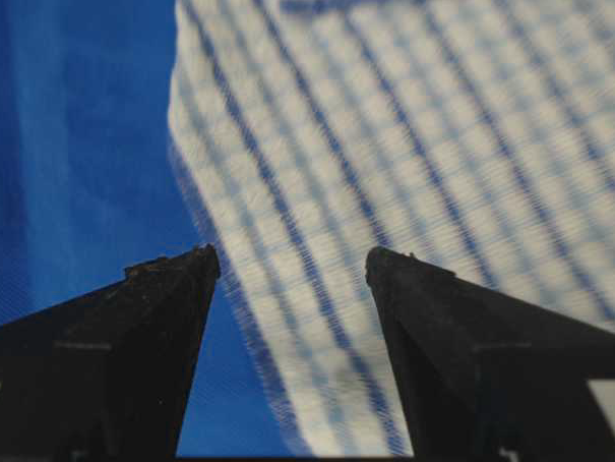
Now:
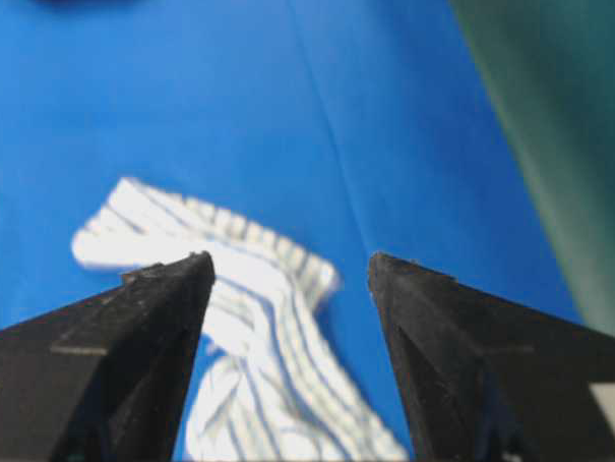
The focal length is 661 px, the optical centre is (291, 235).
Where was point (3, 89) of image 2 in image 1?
out of view
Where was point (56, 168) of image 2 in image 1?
out of view
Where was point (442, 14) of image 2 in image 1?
out of view
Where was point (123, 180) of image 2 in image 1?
out of view
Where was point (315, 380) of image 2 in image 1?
out of view
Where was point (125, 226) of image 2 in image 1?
out of view
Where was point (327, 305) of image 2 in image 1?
out of view
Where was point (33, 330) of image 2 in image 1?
on the gripper
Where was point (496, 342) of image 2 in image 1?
on the gripper
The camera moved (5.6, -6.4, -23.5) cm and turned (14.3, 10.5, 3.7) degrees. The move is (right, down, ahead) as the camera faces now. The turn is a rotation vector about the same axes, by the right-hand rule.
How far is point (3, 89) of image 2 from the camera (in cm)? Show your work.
Same point in image 1: out of view, so can't triangulate
Depth by eye ≈ 54.7 cm
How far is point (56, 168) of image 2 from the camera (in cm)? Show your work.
Same point in image 1: out of view, so can't triangulate
Depth by eye ≈ 51.9 cm
